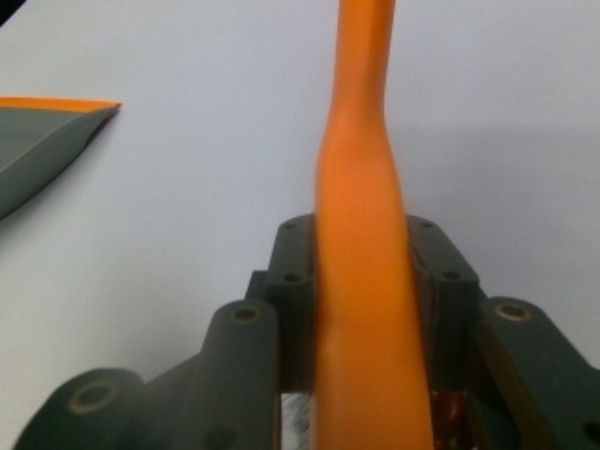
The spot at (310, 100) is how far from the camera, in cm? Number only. 22.1
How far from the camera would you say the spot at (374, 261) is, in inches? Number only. 2.8
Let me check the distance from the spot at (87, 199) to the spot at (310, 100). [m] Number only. 0.139
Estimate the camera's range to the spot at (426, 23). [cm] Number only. 22.4
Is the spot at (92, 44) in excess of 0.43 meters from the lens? No
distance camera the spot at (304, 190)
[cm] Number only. 18.9
